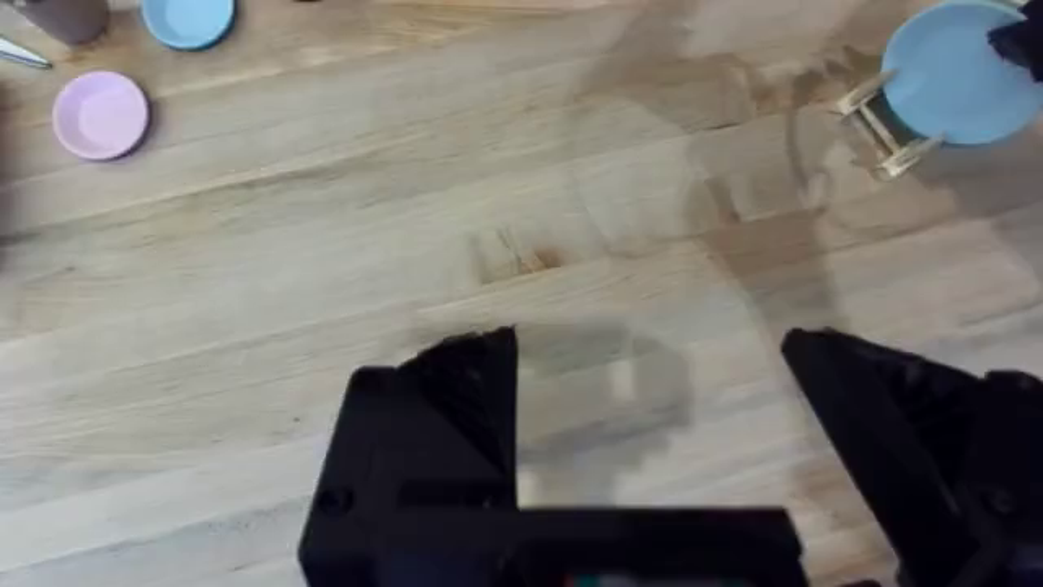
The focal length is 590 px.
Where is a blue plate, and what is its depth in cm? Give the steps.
Pixel: (189, 23)
Endpoints: (147, 25), (230, 25)
Size in the image = 230 - 147 = 83 px
Actual size ≈ 7.4 cm
Depth = focal length · actual size / size in the image = 590 · 7.4 / 83 = 52.6 cm
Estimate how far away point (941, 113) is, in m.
0.500
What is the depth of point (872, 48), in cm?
55.2
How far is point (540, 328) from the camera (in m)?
0.514
